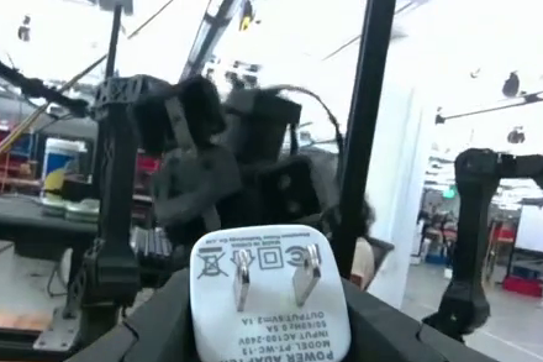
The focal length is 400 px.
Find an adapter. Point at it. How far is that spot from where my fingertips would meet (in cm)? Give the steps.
Where the fingertips would meet: pixel (261, 291), depth ~ 11.0 cm
Adapter: pixel (268, 303), depth ~ 8.4 cm
Forward = object depth - fingertip depth = 8.4 - 11.0 = -2.6 cm
Right of the fingertips ~ -0.1 cm
Down from the fingertips ~ -0.2 cm
Total distance = sqrt(forward**2 + right**2 + down**2) = sqrt((-2.6)**2 + (-0.1)**2 + (-0.2)**2) = 2.6 cm
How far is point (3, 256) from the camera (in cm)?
356.3
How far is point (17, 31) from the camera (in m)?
3.689
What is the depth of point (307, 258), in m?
0.085
